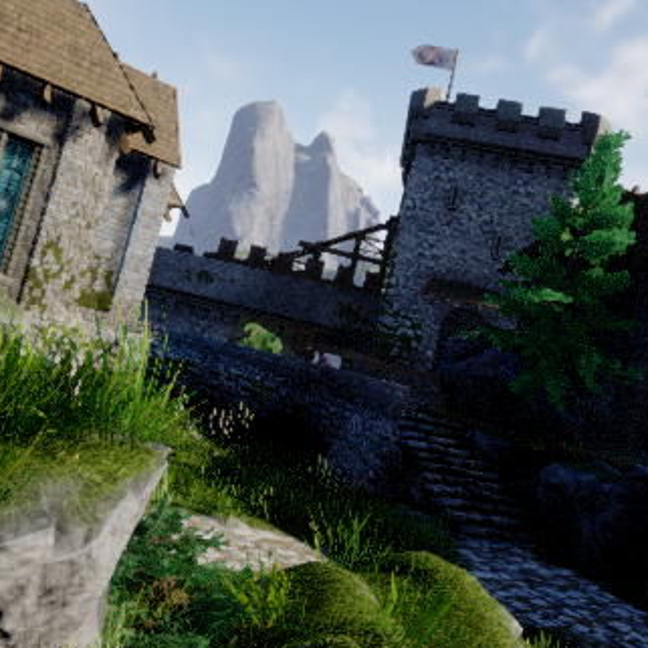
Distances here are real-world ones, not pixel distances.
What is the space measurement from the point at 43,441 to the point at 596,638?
8438 millimetres

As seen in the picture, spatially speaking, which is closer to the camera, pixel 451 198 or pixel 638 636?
pixel 638 636

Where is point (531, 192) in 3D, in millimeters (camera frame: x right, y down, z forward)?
(12428, -8125, 39719)

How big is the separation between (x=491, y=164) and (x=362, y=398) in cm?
2751

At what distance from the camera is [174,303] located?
42091 mm

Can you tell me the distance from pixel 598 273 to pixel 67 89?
15628mm

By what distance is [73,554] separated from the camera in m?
3.08

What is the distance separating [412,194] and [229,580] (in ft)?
119

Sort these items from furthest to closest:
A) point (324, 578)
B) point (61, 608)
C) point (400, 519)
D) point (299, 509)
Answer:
point (400, 519), point (299, 509), point (324, 578), point (61, 608)

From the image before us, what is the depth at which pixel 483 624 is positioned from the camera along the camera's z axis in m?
5.64

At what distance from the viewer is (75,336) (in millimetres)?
16594

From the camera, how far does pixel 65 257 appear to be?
16.3 m

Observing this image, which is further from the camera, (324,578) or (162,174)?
(162,174)

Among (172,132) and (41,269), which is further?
(172,132)

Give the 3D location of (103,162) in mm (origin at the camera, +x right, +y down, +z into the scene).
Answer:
(-6014, -4434, 16827)

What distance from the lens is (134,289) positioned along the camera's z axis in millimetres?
20774

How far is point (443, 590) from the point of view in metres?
6.10

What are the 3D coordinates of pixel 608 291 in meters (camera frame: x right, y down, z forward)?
(8.53, -1.09, 20.33)

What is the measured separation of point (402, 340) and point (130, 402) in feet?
117

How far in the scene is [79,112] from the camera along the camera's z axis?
16051mm

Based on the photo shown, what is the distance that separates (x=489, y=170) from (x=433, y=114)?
16.2 ft

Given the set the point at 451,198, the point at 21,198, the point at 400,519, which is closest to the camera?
the point at 400,519

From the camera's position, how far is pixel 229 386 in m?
18.6
